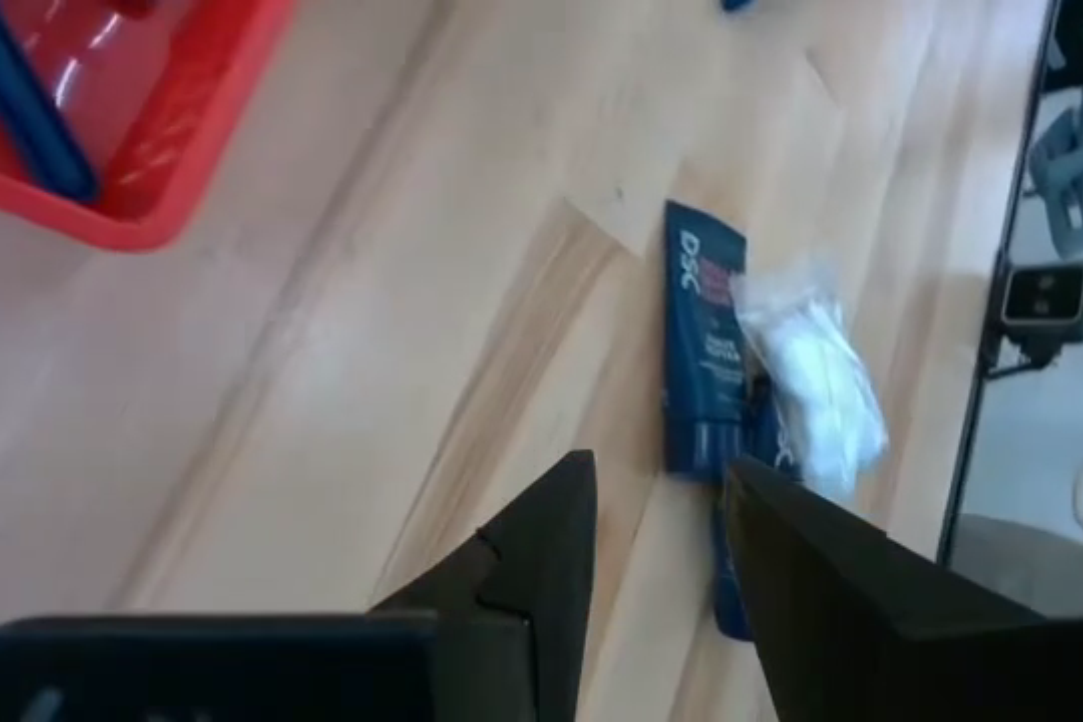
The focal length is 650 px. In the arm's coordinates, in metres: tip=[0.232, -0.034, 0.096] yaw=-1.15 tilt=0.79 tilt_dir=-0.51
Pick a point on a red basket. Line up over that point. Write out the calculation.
Red basket: pixel (159, 207)
Where the gripper would land: (420, 459)
Error right in the picture ~ -0.070 m
Error up in the picture ~ 0.045 m
Picture right, in the arm's axes = (cos(yaw), sin(yaw)) = (cos(-1.15), sin(-1.15)) = (0.408, -0.913)
Picture up, in the arm's axes = (-sin(yaw), cos(yaw)) = (0.913, 0.408)
Move = error right * picture right + error up * picture up = -0.070 * (0.408, -0.913) + 0.045 * (0.913, 0.408) = (0.013, 0.082) m
Goal = tip + move = (0.232, -0.034) + (0.013, 0.082) = (0.245, 0.048) m
Distance to move = sqrt(0.013**2 + 0.082**2) = 0.083 m
Lined up already (within 0.02 m)? 0.083 >= 0.02, so no
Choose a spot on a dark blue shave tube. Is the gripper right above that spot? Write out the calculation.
Dark blue shave tube: pixel (702, 241)
Where the gripper would land: (420, 459)
Error right in the picture ~ 0.106 m
Error up in the picture ~ 0.080 m
Picture right, in the arm's axes = (cos(yaw), sin(yaw)) = (cos(-1.15), sin(-1.15)) = (0.408, -0.913)
Picture up, in the arm's axes = (-sin(yaw), cos(yaw)) = (0.913, 0.408)
Move = error right * picture right + error up * picture up = 0.106 * (0.408, -0.913) + 0.080 * (0.913, 0.408) = (0.116, -0.064) m
Goal = tip + move = (0.232, -0.034) + (0.116, -0.064) = (0.348, -0.098) m
Distance to move = sqrt(0.116**2 + (-0.064)**2) = 0.132 m
Lined up (within 0.02 m)? 0.132 >= 0.02, so no
